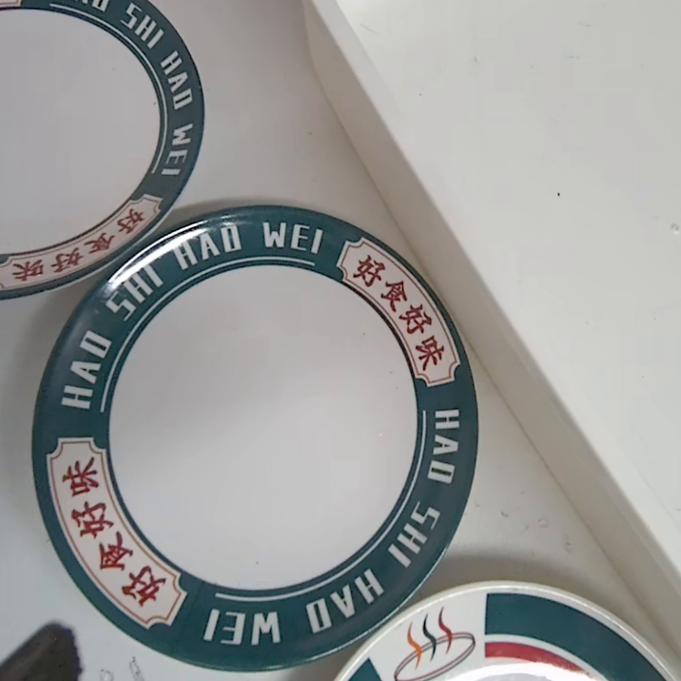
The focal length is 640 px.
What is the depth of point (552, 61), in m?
0.384
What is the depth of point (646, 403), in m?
0.315
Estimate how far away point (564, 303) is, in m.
0.327
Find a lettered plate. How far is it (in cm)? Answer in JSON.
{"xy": [255, 434], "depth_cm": 27.4}
